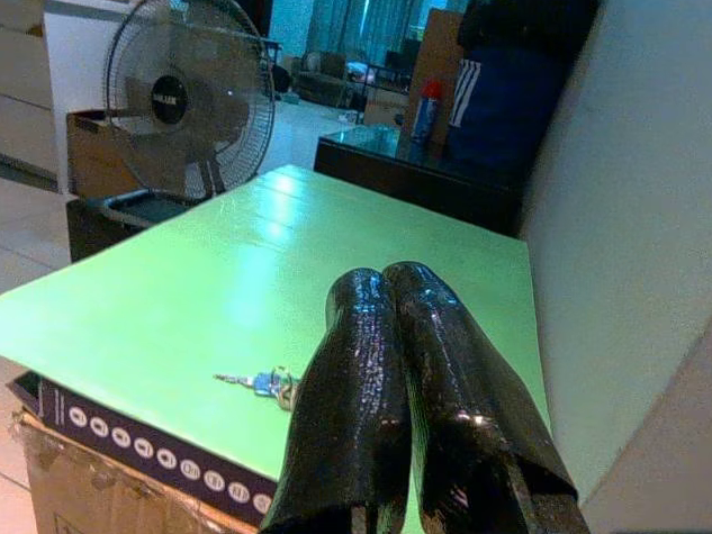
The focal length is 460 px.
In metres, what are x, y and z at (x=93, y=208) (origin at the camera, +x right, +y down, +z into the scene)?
(-0.598, -0.134, 1.044)

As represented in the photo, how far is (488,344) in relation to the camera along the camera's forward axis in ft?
0.238

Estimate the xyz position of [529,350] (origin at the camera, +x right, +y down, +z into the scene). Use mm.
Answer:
(181, 87, 482)

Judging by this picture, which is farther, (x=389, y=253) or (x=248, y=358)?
(x=389, y=253)

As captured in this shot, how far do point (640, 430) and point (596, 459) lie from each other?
0.157ft

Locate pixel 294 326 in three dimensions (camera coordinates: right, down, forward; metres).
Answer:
(-0.058, 0.055, 0.428)

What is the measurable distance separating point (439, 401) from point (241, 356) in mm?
334

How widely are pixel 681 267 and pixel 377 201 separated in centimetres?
56.3

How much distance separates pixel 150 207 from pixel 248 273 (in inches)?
28.78

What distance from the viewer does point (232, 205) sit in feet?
2.098

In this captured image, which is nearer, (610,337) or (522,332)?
(610,337)

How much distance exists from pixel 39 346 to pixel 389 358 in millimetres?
364

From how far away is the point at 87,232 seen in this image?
1066mm

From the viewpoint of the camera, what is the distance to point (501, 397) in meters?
0.063

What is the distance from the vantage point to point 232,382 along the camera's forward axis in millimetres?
348

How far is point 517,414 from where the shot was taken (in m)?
0.062

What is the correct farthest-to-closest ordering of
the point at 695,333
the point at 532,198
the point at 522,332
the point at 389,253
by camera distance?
the point at 532,198
the point at 389,253
the point at 522,332
the point at 695,333

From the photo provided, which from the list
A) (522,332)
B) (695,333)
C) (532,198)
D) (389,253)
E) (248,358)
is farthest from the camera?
(532,198)

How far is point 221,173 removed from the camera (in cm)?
101.3

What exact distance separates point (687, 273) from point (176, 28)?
0.973 meters

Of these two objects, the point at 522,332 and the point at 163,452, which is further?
the point at 522,332

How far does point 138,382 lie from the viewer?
330 millimetres

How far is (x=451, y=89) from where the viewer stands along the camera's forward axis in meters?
1.319
